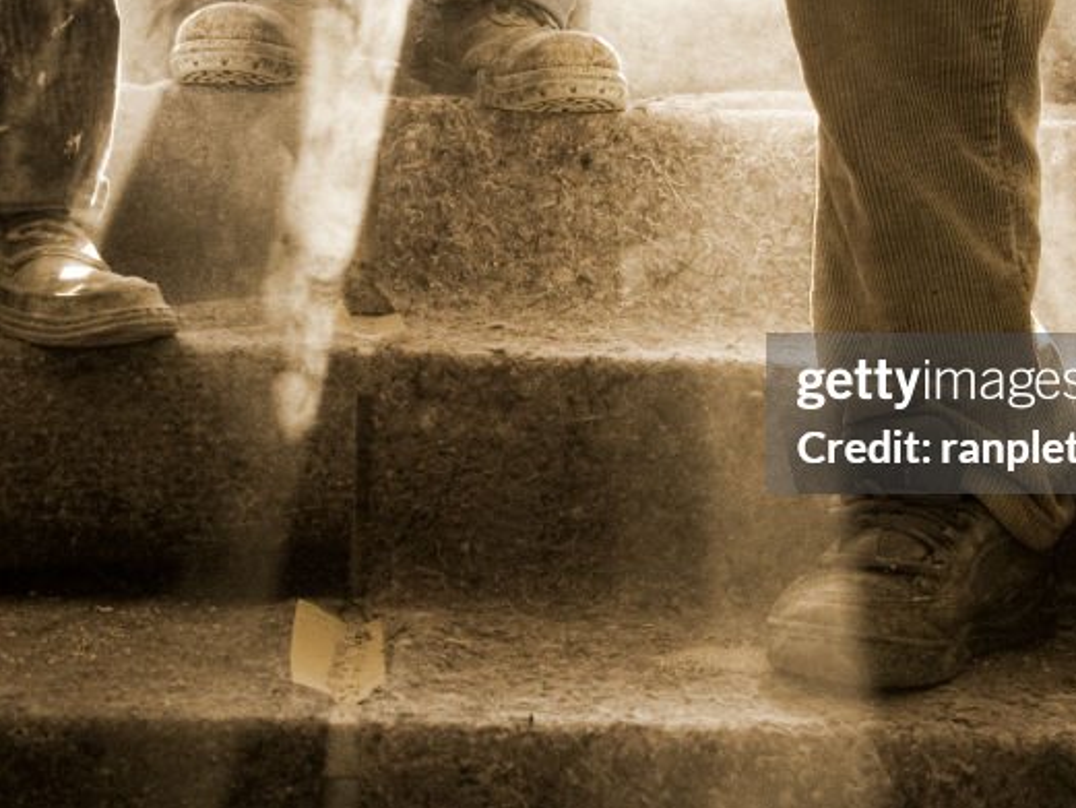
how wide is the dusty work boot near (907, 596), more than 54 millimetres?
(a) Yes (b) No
(a) Yes
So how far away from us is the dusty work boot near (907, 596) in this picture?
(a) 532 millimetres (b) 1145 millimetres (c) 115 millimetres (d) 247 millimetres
(b) 1145 millimetres
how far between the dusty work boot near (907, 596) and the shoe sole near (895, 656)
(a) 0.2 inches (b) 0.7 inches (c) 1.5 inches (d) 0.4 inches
(c) 1.5 inches
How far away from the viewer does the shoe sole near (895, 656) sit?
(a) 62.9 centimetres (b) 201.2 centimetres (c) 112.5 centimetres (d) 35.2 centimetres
(c) 112.5 centimetres
